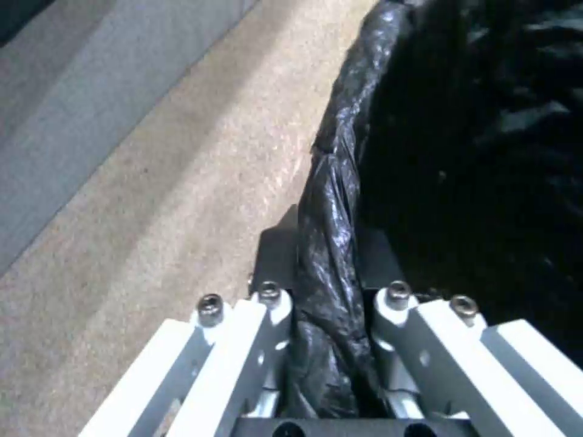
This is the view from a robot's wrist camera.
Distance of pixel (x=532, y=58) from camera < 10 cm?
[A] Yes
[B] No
B
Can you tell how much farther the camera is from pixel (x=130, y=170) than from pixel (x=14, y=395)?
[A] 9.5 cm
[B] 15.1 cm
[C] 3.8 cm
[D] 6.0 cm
A
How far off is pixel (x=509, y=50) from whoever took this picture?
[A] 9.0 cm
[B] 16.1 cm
B
